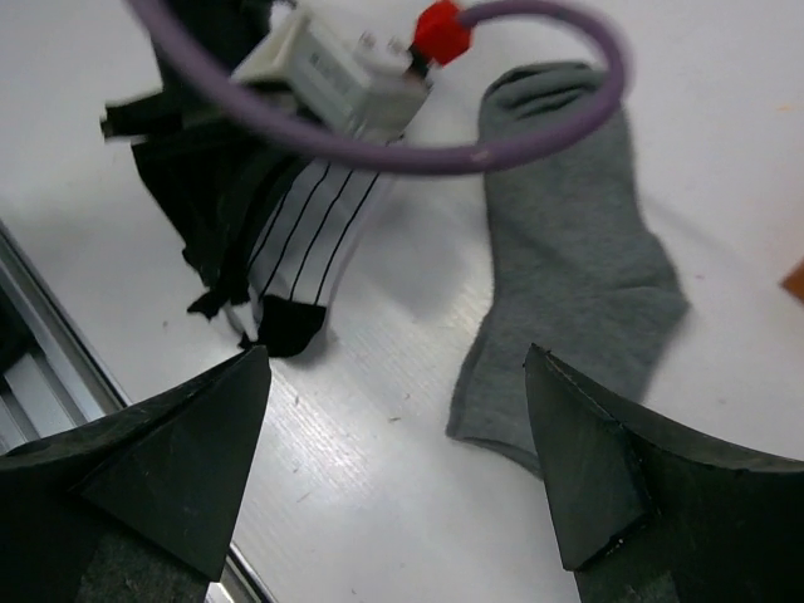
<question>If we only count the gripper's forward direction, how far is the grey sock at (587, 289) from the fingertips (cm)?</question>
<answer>9.2 centimetres</answer>
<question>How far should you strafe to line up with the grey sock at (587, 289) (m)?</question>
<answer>right by 0.098 metres</answer>
